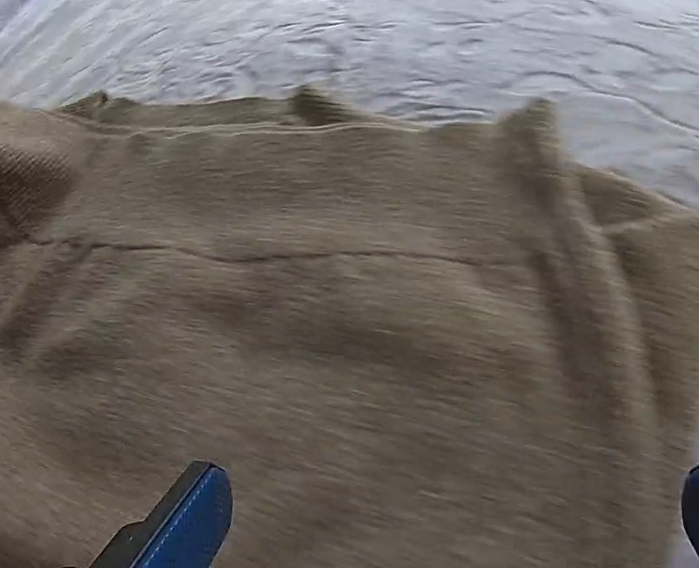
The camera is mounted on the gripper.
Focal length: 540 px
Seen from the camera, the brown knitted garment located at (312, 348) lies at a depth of 16.3 cm.
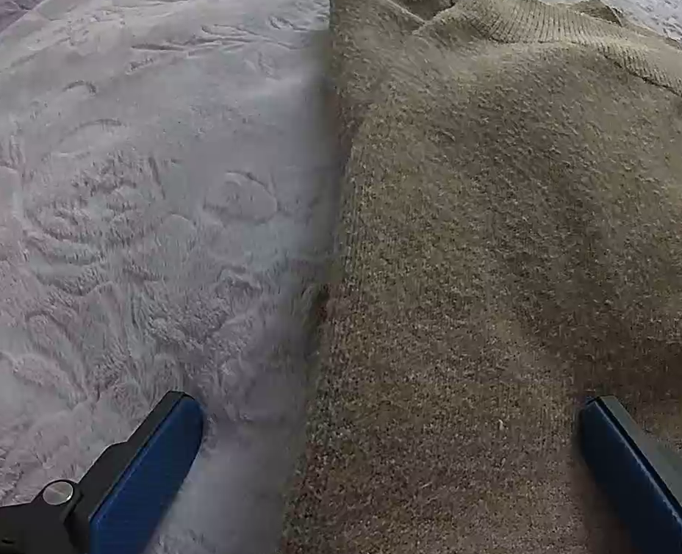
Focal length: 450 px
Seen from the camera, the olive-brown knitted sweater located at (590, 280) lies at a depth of 10.7 cm.
